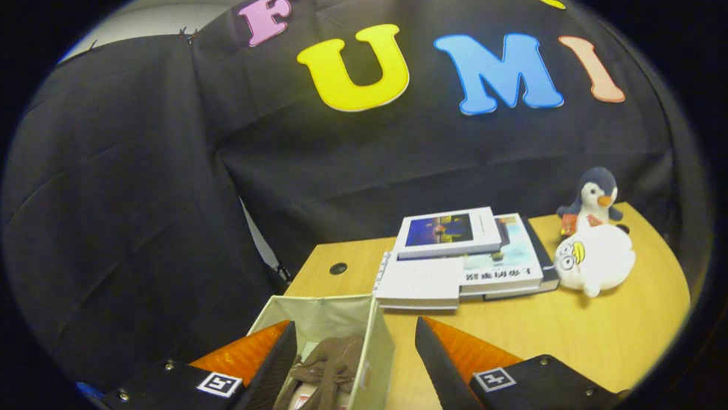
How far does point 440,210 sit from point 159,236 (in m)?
0.924

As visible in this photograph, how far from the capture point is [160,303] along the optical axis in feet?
1.687

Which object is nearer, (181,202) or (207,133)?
(181,202)

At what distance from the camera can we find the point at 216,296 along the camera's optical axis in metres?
0.738

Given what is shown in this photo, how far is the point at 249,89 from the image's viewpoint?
0.718m

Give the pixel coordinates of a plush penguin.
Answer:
(593, 203)

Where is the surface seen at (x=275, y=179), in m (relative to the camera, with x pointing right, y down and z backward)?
(-0.323, -0.112, -0.855)

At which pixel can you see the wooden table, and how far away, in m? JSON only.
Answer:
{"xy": [542, 338], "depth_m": 0.275}

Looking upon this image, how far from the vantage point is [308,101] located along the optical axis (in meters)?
0.703

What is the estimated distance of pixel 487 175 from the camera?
0.674 meters

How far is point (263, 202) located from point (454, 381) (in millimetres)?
953

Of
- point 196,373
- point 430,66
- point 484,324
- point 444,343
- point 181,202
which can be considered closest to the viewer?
point 196,373

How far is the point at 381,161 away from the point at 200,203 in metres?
0.661

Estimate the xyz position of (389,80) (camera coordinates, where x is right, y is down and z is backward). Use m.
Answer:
(0.076, -0.419, -0.625)

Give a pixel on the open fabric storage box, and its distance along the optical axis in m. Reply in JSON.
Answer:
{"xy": [375, 391], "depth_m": 0.226}

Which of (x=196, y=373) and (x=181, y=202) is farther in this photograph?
(x=181, y=202)

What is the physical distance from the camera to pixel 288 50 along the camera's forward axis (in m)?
0.630

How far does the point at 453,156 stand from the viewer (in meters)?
0.680

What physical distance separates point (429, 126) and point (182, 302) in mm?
1027

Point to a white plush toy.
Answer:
(593,258)

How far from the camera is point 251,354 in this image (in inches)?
3.41
